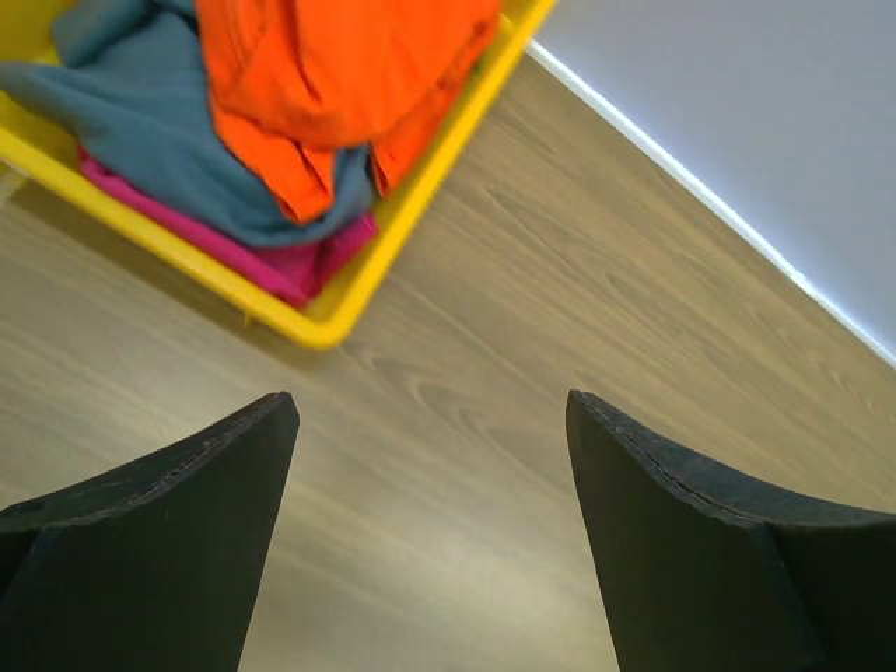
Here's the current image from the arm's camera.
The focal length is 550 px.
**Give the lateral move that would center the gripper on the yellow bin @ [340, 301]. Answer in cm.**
I'd say 5.4 cm to the left.

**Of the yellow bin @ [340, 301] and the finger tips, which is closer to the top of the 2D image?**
The yellow bin @ [340, 301] is closer to the top edge than the finger tips.

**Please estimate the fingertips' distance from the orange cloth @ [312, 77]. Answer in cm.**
I estimate 19.6 cm.

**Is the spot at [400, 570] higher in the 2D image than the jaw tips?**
No.

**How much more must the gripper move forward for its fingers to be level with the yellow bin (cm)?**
12.5 cm ahead.

